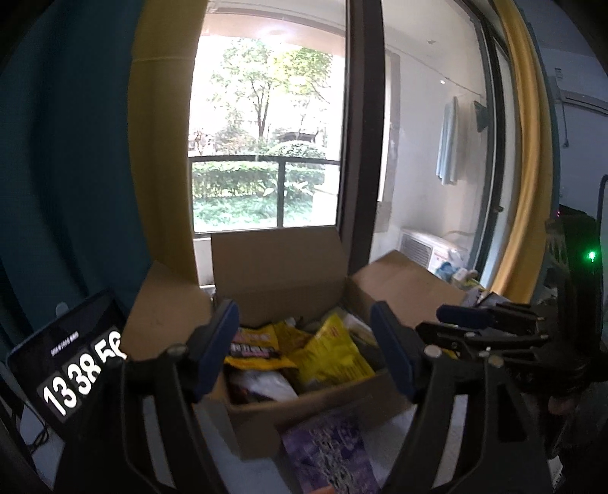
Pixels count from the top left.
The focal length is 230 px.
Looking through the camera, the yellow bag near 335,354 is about 293 mm away.
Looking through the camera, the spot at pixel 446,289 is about 331 mm away.
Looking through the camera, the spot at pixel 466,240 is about 1812 mm away.
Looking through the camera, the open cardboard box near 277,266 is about 432 mm away.
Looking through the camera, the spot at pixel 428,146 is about 1908 mm away.
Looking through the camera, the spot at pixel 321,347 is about 304 mm away.
